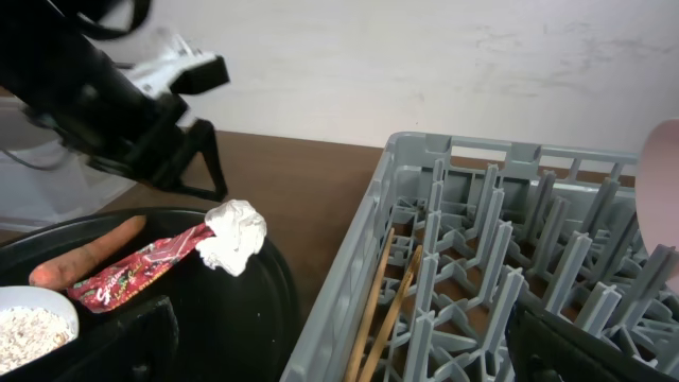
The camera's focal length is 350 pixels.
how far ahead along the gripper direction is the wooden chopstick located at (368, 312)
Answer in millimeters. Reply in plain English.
138 millimetres more.
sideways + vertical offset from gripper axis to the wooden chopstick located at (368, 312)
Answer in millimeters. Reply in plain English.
Move 25 millimetres to the right and 133 millimetres down.
